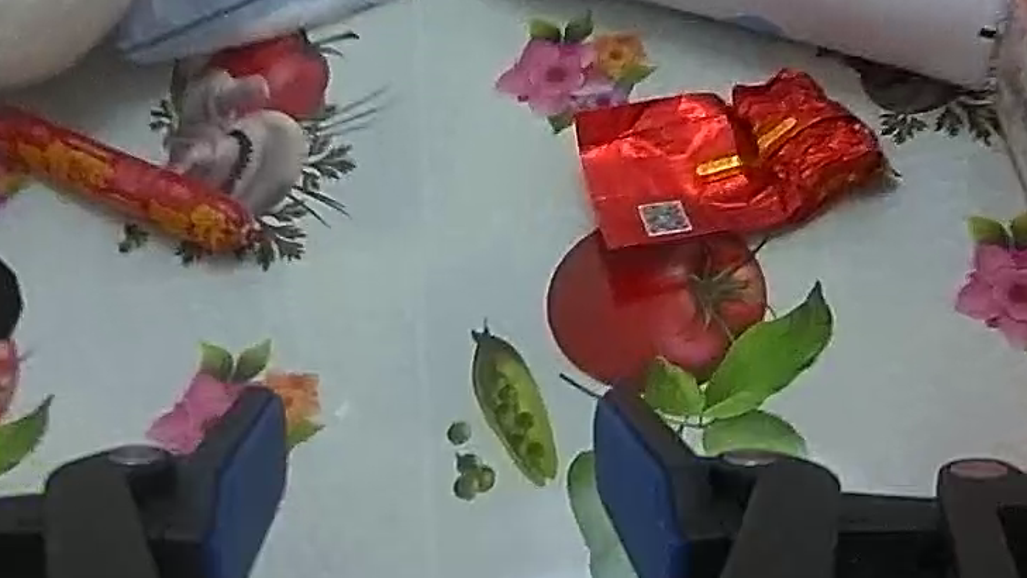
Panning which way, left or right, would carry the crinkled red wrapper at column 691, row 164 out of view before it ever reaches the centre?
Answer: left
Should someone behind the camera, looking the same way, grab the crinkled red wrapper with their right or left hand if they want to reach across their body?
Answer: left
